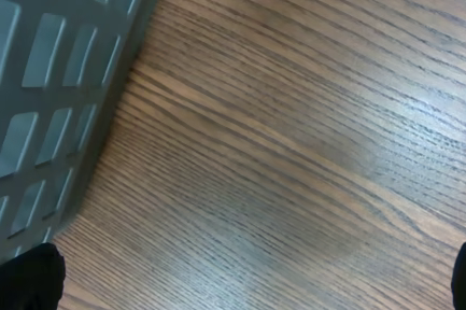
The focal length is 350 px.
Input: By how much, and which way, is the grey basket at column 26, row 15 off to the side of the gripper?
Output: 7.7 cm to the left
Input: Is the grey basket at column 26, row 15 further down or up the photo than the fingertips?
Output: up
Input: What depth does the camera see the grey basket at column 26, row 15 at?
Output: 12.1 cm
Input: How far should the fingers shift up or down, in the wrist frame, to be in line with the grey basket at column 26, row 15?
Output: 5.8 cm up
